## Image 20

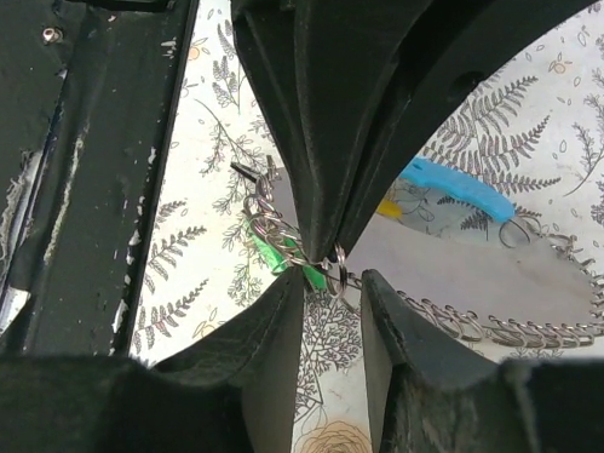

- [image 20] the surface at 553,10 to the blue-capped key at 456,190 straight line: 183 mm
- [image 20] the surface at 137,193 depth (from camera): 270 mm
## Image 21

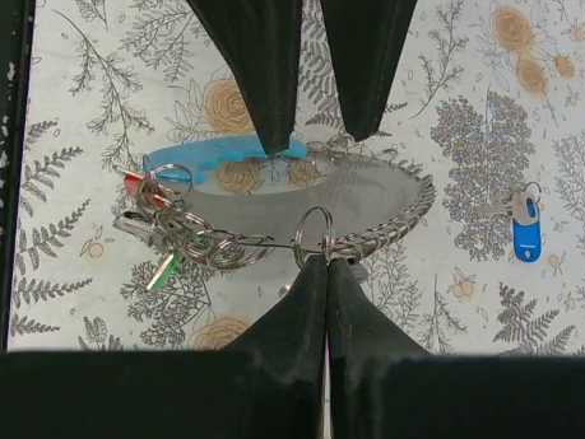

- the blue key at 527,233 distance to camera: 346 mm
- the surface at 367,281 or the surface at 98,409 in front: The surface at 98,409
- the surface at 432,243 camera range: 327 mm
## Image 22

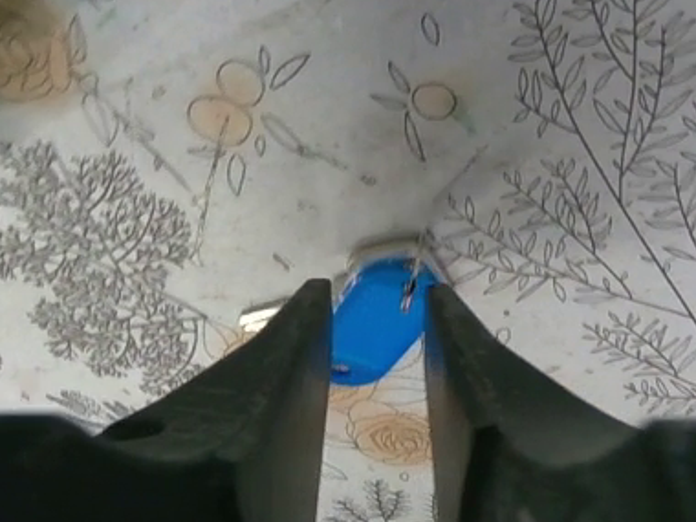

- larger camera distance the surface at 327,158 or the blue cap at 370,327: The blue cap at 370,327
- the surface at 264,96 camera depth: 134 mm
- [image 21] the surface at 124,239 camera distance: 277 mm
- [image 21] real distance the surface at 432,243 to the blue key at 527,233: 78 mm
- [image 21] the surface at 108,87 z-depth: 289 mm
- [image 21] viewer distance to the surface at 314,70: 325 mm
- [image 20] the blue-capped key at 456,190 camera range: 253 mm
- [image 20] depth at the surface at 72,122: 283 mm
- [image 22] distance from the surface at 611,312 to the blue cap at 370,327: 56 mm
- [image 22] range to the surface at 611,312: 167 mm
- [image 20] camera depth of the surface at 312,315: 248 mm
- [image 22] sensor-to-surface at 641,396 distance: 188 mm
